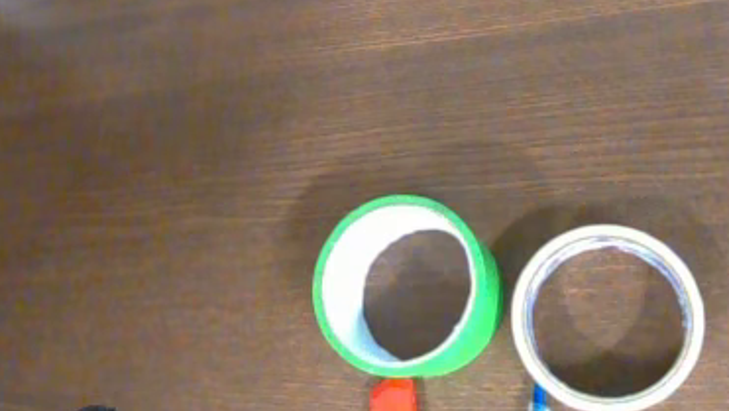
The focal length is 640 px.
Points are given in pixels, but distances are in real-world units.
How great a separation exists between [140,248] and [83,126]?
0.117 metres

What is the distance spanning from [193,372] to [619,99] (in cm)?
30.4

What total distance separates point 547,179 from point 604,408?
0.417 ft

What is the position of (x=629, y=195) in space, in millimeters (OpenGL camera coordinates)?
(144, 5, -332)

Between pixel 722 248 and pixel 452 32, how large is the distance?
20.6 cm

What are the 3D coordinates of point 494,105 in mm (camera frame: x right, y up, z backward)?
(78, 60, -377)

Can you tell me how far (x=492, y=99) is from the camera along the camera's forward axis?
37.9 centimetres

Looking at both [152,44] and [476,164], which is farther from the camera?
[152,44]

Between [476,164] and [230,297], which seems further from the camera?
[230,297]

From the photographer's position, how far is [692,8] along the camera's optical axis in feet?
1.131

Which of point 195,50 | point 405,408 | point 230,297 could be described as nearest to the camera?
point 405,408

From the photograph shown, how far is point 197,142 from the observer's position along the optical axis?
0.457 meters

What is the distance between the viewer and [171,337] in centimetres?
42.2

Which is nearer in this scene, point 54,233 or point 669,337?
point 669,337

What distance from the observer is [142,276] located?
17.48 inches

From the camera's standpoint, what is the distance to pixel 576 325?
12.79 inches

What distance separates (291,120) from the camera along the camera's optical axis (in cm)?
43.1

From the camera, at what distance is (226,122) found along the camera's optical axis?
0.452 m

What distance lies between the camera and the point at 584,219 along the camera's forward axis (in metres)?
0.338

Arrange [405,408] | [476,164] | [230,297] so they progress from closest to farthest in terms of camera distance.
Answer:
1. [405,408]
2. [476,164]
3. [230,297]

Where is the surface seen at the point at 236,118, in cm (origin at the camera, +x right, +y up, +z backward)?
(-8.6, 5.9, -45.0)

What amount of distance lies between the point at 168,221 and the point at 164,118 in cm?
7.7

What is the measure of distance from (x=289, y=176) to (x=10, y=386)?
0.795 feet
